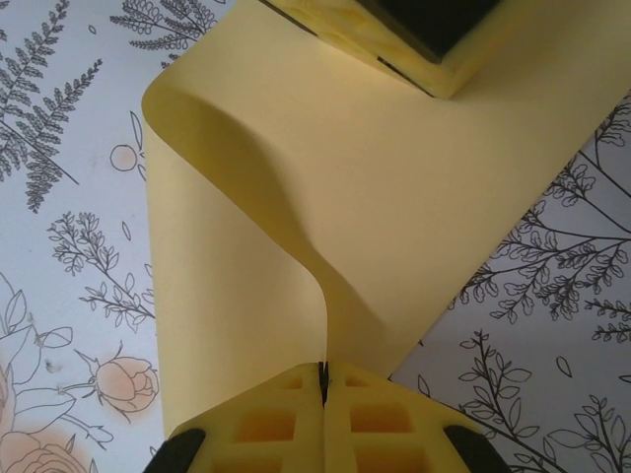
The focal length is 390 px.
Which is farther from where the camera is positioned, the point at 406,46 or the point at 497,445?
the point at 497,445

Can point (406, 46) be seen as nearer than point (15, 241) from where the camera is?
Yes

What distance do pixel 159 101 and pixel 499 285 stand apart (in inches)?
4.13

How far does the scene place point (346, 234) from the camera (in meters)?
0.100

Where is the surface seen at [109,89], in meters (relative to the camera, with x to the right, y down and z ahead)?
(-0.062, -0.044, 0.114)

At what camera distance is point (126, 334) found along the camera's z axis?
0.110 meters

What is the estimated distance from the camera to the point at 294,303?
10.0cm

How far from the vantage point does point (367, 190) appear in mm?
99

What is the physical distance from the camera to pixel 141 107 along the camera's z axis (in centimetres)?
11.2

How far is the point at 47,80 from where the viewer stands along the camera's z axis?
116 mm

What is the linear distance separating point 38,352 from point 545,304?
14.3 centimetres

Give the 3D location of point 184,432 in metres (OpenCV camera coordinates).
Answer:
(-0.022, 0.032, 0.062)

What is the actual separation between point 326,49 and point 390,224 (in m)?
0.050

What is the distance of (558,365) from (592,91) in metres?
0.070

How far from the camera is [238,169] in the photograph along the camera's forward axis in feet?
0.339

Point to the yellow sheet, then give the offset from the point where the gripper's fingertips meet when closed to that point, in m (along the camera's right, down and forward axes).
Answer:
(414,217), offset (0.023, -0.040, 0.005)

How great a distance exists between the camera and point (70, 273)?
0.113 metres

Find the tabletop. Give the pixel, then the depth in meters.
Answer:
[59, 276], 0.113 meters
